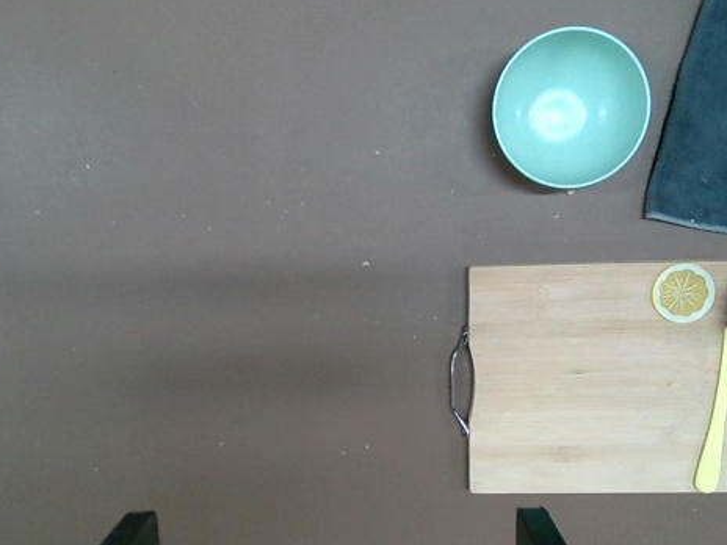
**Question:** Now find how far pixel <539, 226> is from pixel <152, 173>. I need it in millimeters. Tell me briefly.
**Answer:** It's about 381 millimetres.

**Question:** Estimate, in the real 3D scene, the distance from pixel <660, 245> to pixel <115, 93>. I need it in millimeters. Tell me briefly.
**Answer:** Close to 547 millimetres.

**Question:** What distance separates pixel <152, 173> from the camera in millimeters? Tell me briefly.
**Answer:** Depth: 604 millimetres.

**Question:** What is the depth value of pixel <583, 398> in millimeters? Tell me briefly.
**Answer:** Close to 596 millimetres.

**Question:** does pixel <660, 245> sit further than 800 millimetres away from the lens
(Y/N)
**Answer:** N

